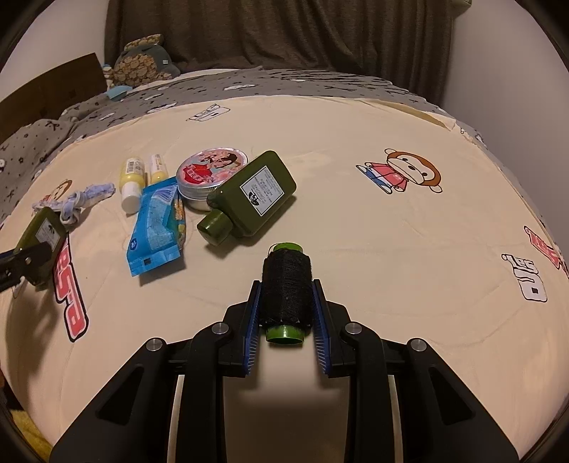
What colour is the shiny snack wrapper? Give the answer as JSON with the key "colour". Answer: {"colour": "blue"}
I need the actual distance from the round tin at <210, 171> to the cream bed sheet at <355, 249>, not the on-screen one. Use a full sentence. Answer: The distance from the round tin at <210, 171> to the cream bed sheet at <355, 249> is 5.3 inches.
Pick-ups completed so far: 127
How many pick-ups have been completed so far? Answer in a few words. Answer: 127 pick-ups
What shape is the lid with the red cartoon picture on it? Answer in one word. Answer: Round
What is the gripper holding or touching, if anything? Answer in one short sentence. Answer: The gripper is holding a dark cylinder with green ends.
